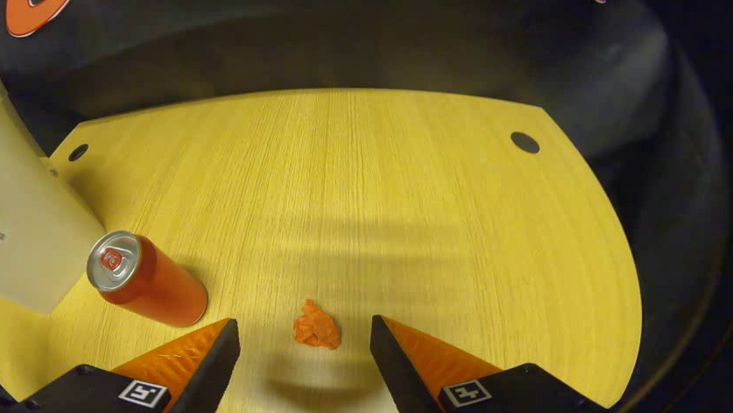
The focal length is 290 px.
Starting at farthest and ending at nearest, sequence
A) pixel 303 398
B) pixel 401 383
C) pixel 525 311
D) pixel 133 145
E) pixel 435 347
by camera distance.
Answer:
pixel 133 145 → pixel 525 311 → pixel 303 398 → pixel 435 347 → pixel 401 383

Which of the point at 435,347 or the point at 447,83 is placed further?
the point at 447,83

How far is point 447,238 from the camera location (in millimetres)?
298

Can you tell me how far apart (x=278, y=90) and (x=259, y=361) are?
1.719 ft

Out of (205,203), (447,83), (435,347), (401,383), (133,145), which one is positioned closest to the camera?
(401,383)

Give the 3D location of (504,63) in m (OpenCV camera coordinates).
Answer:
(0.310, -0.332, 0.461)

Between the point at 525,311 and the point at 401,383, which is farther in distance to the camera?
the point at 525,311

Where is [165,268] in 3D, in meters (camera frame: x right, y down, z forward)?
(-0.144, 0.052, 0.158)

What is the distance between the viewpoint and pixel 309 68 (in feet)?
1.53

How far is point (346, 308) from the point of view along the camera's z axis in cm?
23.5

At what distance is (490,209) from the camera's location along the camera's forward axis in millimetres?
333

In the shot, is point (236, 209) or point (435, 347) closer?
point (435, 347)

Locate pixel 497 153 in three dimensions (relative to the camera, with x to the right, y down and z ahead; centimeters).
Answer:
(22.1, -9.6, 41.8)

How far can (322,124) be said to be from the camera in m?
0.42

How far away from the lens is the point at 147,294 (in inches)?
5.43

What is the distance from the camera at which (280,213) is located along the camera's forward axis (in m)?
0.30

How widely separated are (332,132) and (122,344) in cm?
42.7

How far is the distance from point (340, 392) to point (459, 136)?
17.16 inches

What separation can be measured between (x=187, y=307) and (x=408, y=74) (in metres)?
0.56

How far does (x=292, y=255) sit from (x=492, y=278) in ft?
0.70

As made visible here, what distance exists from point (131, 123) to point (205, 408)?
0.64m

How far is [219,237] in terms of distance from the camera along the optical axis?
0.27 m

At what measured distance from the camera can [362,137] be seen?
0.41m
